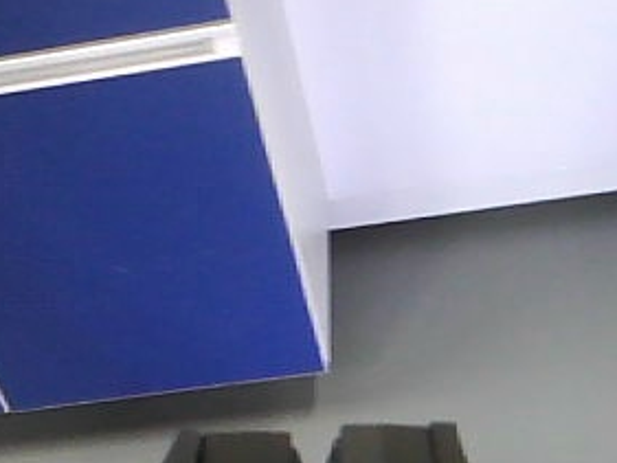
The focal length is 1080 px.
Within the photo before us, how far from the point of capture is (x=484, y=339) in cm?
135.6

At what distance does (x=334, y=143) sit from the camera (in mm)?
1462

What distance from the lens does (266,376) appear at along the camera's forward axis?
49.66 inches

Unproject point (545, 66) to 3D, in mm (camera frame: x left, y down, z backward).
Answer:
(-304, -211, -1382)

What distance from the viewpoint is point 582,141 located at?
1.451m

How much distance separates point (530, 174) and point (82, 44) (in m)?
0.717

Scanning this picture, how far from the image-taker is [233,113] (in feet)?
3.408

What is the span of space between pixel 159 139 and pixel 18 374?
0.385m

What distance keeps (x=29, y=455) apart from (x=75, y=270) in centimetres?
33.1

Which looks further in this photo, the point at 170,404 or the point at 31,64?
the point at 170,404

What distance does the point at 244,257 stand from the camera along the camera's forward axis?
3.770 ft

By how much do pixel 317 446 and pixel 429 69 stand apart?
498 millimetres

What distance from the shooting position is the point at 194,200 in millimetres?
1104

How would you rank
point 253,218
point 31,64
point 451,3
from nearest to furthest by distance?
1. point 31,64
2. point 253,218
3. point 451,3

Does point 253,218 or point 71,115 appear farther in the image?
point 253,218

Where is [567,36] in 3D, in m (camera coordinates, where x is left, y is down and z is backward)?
(-0.325, -0.245, -1.354)

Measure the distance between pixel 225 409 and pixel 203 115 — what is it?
46.4 cm

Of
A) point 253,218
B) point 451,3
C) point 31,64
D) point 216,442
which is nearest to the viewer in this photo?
point 216,442

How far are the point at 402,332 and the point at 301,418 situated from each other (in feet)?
0.595

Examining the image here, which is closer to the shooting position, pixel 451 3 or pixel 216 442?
pixel 216 442

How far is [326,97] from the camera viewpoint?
4.650ft

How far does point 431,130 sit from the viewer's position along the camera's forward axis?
144.4 centimetres

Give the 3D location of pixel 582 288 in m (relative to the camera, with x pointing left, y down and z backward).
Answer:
(-0.354, 0.074, -1.392)
